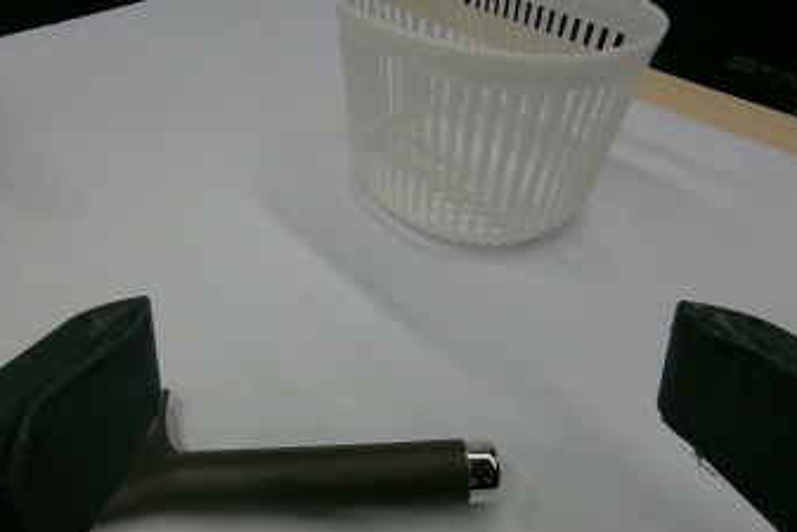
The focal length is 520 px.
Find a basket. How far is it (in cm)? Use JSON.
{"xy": [495, 117], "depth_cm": 18.6}
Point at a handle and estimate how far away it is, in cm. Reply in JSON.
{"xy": [337, 471], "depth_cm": 15.2}
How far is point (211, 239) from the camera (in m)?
0.25
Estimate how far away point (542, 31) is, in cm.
23.6
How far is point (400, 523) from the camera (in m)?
0.16
